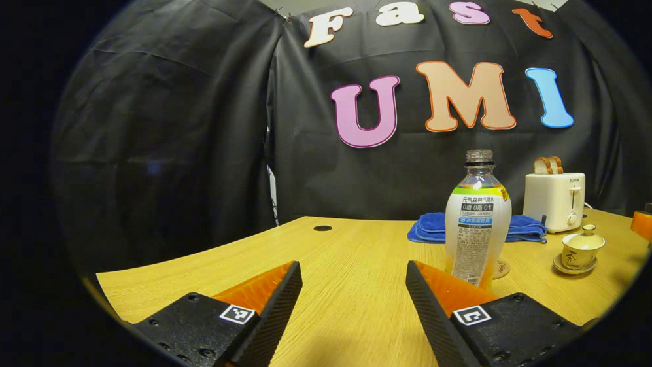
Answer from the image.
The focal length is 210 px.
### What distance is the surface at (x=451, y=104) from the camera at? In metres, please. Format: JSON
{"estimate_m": 0.667}

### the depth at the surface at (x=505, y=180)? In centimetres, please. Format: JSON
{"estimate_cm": 58.0}

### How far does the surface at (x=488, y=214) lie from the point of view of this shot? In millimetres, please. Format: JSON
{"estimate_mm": 141}

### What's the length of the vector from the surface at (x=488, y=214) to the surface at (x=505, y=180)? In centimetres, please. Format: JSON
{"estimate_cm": 69.0}

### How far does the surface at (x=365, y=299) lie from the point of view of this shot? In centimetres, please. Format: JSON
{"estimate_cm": 25.2}

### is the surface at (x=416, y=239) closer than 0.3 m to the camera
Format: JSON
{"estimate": false}

